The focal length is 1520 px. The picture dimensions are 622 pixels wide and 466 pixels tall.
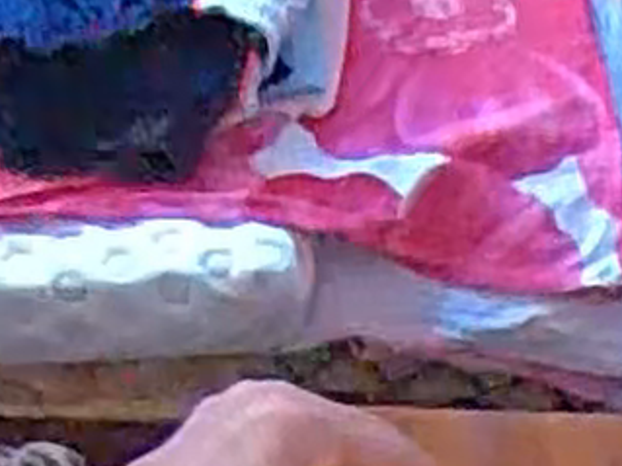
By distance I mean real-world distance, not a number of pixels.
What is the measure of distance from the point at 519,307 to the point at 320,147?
139 millimetres

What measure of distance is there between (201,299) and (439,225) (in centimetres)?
13.9

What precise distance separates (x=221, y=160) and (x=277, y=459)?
0.436 meters

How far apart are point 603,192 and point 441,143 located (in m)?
0.093

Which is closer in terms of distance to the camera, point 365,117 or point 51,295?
point 51,295

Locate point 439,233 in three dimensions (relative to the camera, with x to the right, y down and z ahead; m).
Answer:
(0.069, 0.000, 0.826)

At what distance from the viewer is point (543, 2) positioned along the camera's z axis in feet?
3.088

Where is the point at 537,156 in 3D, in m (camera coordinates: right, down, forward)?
(0.126, -0.043, 0.853)

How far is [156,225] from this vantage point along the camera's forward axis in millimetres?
797

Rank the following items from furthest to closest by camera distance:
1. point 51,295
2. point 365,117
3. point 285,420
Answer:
point 365,117 → point 51,295 → point 285,420

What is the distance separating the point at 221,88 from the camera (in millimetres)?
820

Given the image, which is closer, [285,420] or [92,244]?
[285,420]

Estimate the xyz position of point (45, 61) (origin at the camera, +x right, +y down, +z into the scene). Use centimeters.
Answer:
(-14.9, -9.7, 85.1)

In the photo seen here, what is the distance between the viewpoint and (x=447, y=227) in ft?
2.716

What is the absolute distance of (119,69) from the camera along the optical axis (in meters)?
0.841

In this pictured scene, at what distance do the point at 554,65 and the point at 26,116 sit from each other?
311 mm

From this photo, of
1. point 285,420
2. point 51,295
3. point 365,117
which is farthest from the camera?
point 365,117

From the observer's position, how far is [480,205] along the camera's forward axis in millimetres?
836

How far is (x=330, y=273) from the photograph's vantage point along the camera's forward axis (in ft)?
2.659

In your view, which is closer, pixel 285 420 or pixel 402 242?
pixel 285 420

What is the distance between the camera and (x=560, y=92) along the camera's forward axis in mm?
887

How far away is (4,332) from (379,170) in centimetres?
22.0

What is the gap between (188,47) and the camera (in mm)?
831
